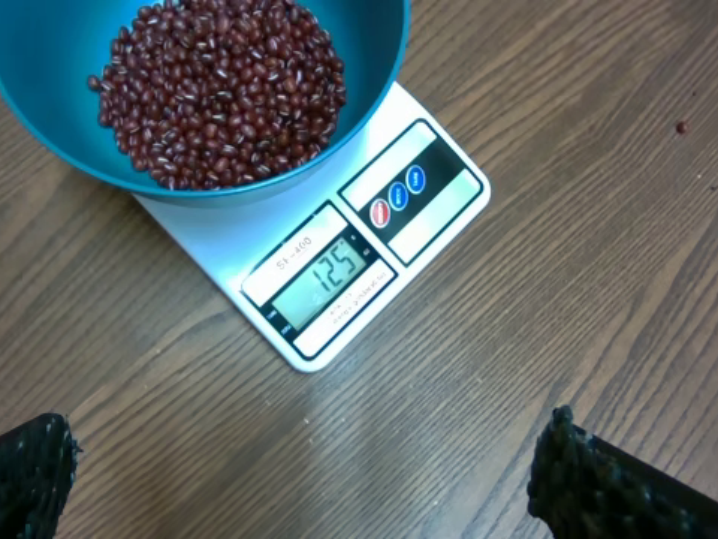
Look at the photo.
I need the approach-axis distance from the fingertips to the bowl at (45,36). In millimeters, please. Looks like 167 millimetres.
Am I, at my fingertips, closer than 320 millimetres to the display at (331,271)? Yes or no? Yes.
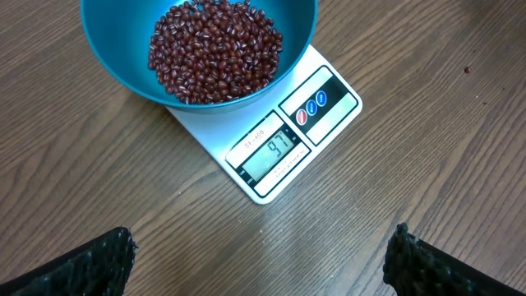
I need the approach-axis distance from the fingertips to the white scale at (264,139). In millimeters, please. Looks like 164 millimetres.
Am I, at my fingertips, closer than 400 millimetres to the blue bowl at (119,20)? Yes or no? Yes.
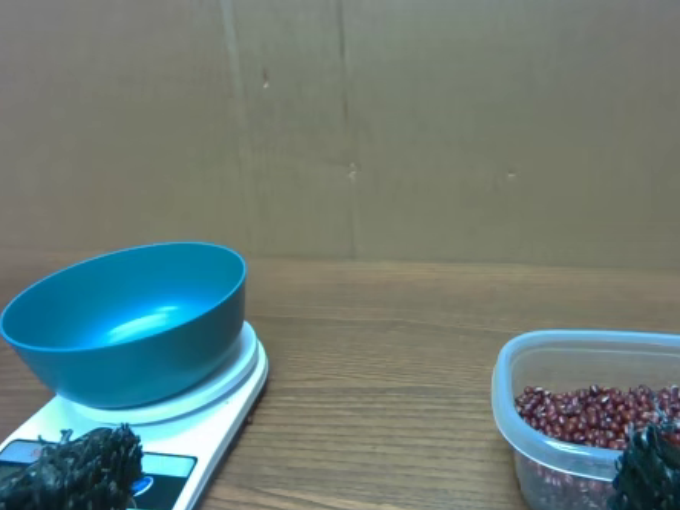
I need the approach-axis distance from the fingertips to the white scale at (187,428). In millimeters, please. Looks like 194 millimetres.
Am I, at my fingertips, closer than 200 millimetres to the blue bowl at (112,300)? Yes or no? No.
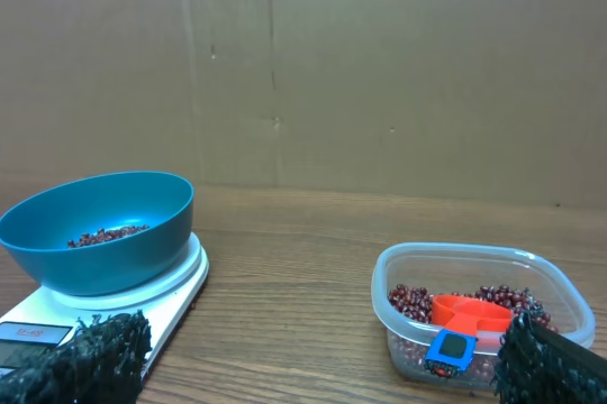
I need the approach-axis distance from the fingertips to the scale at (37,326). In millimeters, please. Looks like 169 millimetres.
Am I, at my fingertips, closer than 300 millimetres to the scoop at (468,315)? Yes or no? Yes.
